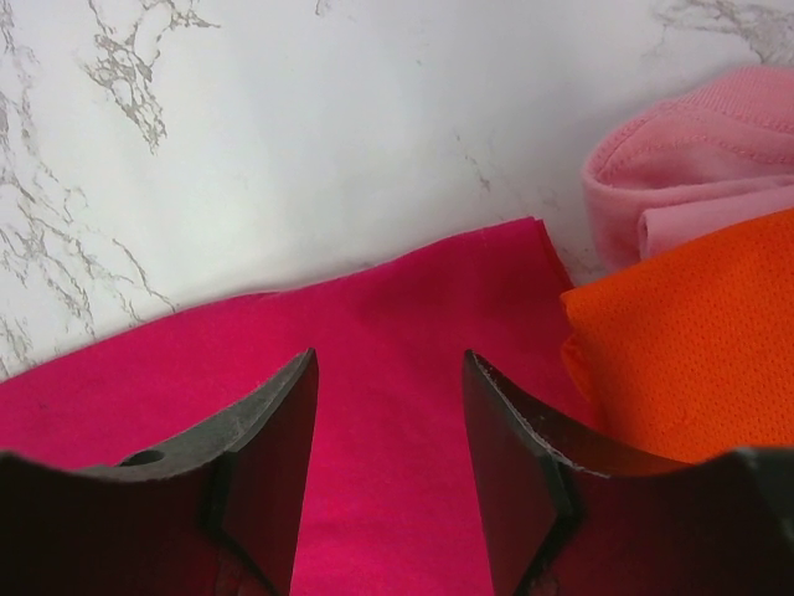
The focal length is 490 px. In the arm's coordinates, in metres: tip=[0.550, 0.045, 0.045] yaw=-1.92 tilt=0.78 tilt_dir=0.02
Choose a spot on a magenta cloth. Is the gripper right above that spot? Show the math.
Magenta cloth: pixel (390, 527)
Going straight down, the gripper lands at: (414, 346)
Offset right in the image ≈ -0.011 m
Offset up in the image ≈ -0.075 m
Image right, in the arm's axes = (cos(yaw), sin(yaw)) = (cos(-1.92), sin(-1.92)) = (-0.342, -0.940)
Image up, in the arm's axes = (-sin(yaw), cos(yaw)) = (0.940, -0.342)
Move = offset right · image right + offset up · image up = -0.011 · (-0.342, -0.940) + (-0.075) · (0.940, -0.342) = (-0.067, 0.036) m
Goal = tip + move = (0.550, 0.045) + (-0.067, 0.036) = (0.483, 0.081) m
Distance to move = √((-0.067)² + 0.036²) = 0.076 m
Lined up (within 0.02 m)? 0.076 ≥ 0.02, so no
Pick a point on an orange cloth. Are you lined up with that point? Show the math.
Orange cloth: pixel (679, 347)
Going straight down, the gripper lands at: (414, 346)
Offset right in the image ≈ 0.074 m
Offset up in the image ≈ 0.016 m
Image right, in the arm's axes = (cos(yaw), sin(yaw)) = (cos(-1.92), sin(-1.92)) = (-0.342, -0.940)
Image up, in the arm's axes = (-sin(yaw), cos(yaw)) = (0.940, -0.342)
Move = offset right · image right + offset up · image up = 0.074 · (-0.342, -0.940) + 0.016 · (0.940, -0.342) = (-0.010, -0.075) m
Goal = tip + move = (0.550, 0.045) + (-0.010, -0.075) = (0.540, -0.030) m
Distance to move = √((-0.010)² + (-0.075)²) = 0.076 m
Lined up (within 0.02 m)? 0.076 ≥ 0.02, so no
